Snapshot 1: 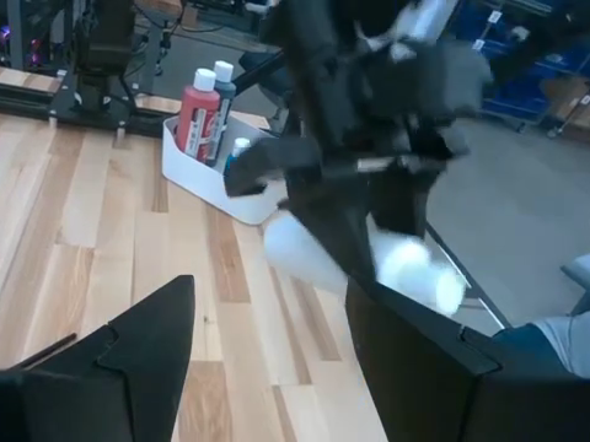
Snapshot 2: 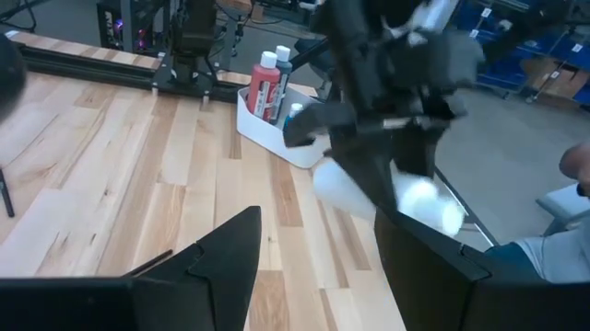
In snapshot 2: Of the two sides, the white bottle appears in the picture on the right.
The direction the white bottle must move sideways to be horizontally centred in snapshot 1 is left.
